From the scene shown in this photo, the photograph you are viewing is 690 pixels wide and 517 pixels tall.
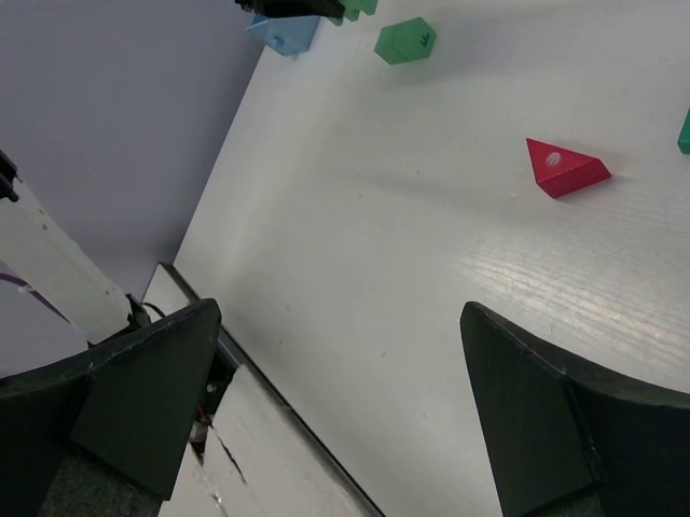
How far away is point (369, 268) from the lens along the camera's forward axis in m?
0.433

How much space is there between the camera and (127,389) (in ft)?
0.302

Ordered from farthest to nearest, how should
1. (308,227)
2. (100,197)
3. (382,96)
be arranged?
(100,197) > (308,227) > (382,96)

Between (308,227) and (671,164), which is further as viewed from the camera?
(308,227)

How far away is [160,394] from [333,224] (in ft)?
1.295

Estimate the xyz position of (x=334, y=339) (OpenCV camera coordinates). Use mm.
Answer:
(-20, 88, 441)

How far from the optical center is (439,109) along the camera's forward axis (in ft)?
1.388

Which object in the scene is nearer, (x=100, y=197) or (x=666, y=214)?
(x=666, y=214)

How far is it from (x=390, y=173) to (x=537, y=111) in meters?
0.156

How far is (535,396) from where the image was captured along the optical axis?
0.087 metres

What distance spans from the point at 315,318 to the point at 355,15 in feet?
1.042

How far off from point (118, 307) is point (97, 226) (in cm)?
33.9

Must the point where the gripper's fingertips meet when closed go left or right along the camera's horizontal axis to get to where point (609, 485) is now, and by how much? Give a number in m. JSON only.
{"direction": "right", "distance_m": 0.046}

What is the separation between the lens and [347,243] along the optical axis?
1.532 ft

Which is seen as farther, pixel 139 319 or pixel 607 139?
pixel 139 319

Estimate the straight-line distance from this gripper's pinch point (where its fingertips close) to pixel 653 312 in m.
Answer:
0.213

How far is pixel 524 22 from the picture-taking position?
377 millimetres

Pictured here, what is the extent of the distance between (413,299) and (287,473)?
22.3cm

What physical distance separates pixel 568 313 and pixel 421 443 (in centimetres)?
15.3

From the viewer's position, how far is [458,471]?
1.014ft

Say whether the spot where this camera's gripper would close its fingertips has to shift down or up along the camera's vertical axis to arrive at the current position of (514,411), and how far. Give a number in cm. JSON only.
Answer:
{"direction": "down", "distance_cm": 1.7}

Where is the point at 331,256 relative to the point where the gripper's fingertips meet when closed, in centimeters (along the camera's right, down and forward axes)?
(-2.0, -1.7, 33.0)

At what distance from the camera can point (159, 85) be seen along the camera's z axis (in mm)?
745

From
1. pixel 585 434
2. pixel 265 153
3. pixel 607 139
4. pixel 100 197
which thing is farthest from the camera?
pixel 100 197

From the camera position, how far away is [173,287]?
758 millimetres

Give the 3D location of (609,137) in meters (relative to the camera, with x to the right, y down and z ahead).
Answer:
(0.181, -0.084, 0.298)

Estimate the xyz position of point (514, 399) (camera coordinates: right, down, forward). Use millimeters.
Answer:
(37, 33, 98)
